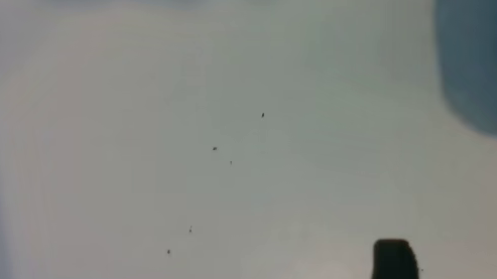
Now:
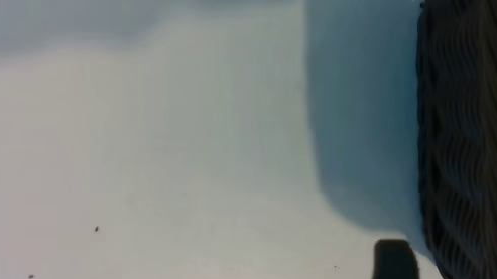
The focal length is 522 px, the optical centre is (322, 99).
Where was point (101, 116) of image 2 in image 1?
[270, 24]
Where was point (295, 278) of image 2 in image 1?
[419, 171]
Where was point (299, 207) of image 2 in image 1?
[424, 111]
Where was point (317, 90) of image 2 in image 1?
[441, 9]
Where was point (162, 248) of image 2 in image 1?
[313, 133]
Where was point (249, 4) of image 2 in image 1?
out of view
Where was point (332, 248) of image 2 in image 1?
[451, 148]
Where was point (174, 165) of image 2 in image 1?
[323, 67]
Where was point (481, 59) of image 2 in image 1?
out of view
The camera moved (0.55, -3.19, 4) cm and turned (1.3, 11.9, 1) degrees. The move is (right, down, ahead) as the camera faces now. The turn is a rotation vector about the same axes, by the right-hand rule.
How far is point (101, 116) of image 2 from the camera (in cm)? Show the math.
Same point in image 1: (270, 24)
Lens distortion: small
With the camera's turn undone = (270, 24) rotated by (-1.3, -11.9, -1) degrees = (156, 35)
Disparity in y = 35 - 116 = -81 px
Pixels from centre = 35 - 99 = -64 px
Depth = (focal length * move down - pixels from centre * move ahead) / disparity = (522 * (-3.19) - (-64) * 4) / (-81) = (-1665.18 - (-256)) / (-81) = -1409.18 / (-81) = 17.4 cm
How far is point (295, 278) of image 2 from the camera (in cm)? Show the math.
Same point in image 1: (419, 171)
Lens distortion: small
With the camera's turn undone = (419, 171) rotated by (-1.3, -11.9, -1) degrees = (311, 181)
Disparity in y = 181 - 278 = -97 px
Pixels from centre = 181 - 99 = 82 px
Depth = (focal length * move down - pixels from centre * move ahead) / disparity = (522 * (-3.19) - 82 * 4) / (-97) = (-1665.18 - 328) / (-97) = -1993.18 / (-97) = 20.5 cm
